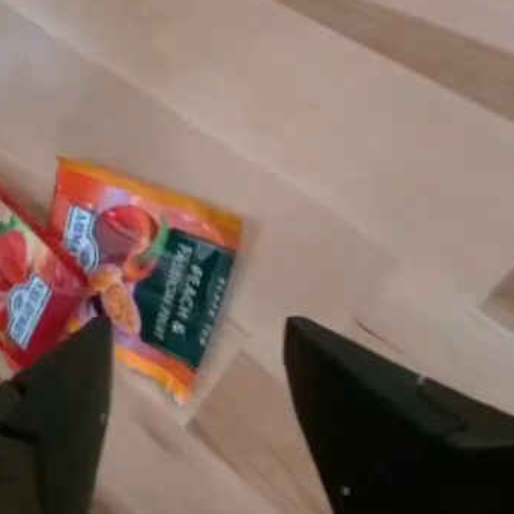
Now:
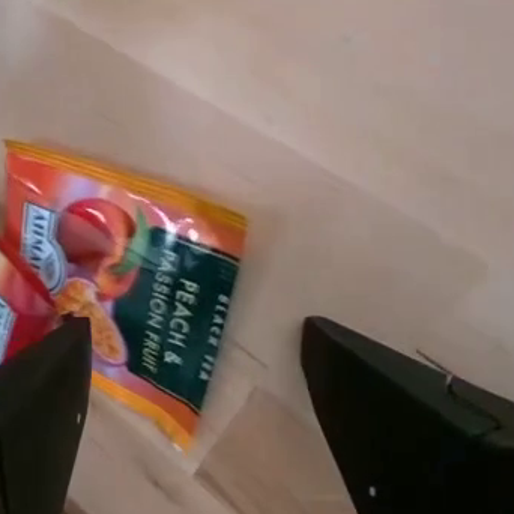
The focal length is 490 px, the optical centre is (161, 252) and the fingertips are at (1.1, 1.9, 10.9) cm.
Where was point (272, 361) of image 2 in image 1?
[254, 331]
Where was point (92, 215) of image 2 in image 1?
[124, 217]
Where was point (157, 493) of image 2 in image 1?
[153, 444]
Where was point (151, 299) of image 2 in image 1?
[167, 281]
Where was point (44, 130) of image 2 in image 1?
[90, 150]
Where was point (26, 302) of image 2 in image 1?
[62, 283]
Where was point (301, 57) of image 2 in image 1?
[280, 118]
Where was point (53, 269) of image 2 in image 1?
[88, 258]
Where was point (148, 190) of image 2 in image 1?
[169, 199]
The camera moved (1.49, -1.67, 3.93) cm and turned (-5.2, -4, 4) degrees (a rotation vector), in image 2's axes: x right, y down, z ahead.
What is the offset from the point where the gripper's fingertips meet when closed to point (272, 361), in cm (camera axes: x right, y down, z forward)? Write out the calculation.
Match in image 1: (254, 331)
Lens distortion: small
Without the rotation = (254, 331) rotated by (5.2, 4, -4) degrees = (293, 279)
Disparity in y = 279 - 361 = -82 px
Pixels from centre = 279 - 252 = 27 px
Depth = (focal length * move down - pixels from centre * move ahead) / disparity = (490 * (-1.67) - 27 * 3.93) / (-82) = (-818.3 - 106.11) / (-82) = -924.41 / (-82) = 11.3 cm
Right of the camera = (x - centre x) * depth / focal length = (272 - 161) * 11.3 / 490 = 2.6 cm
Down from the camera = (y - centre y) * depth / focal length = (361 - 252) * 11.3 / 490 = 2.5 cm
Offset = (right, down, depth) - fingertips = (2.6, 2.5, 11.3) - (1.1, 1.9, 10.9) = (1.5, 0.6, 0.4) cm
If I closed now, would that point be between the fingertips? yes
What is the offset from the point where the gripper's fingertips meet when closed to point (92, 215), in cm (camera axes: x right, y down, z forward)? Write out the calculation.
Match in image 1: (124, 217)
Lens distortion: small
Without the rotation = (124, 217) rotated by (5.2, 4, -4) degrees = (154, 174)
Disparity in x = 154 - 92 = 62 px
Pixels from centre = 154 - 161 = -7 px
Depth = (focal length * move right - pixels from centre * move ahead) / disparity = (490 * 1.49 - (-7) * 3.93) / 62 = (730.1 - (-27.51)) / 62 = 757.61 / 62 = 12.2 cm
Right of the camera = (x - centre x) * depth / focal length = (92 - 161) * 12.2 / 490 = -1.7 cm
Down from the camera = (y - centre y) * depth / focal length = (215 - 252) * 12.2 / 490 = -0.9 cm
Offset = (right, down, depth) - fingertips = (-1.7, -0.9, 12.2) - (1.1, 1.9, 10.9) = (-2.8, -2.8, 1.3) cm
If I closed now, would that point be between the fingertips? no
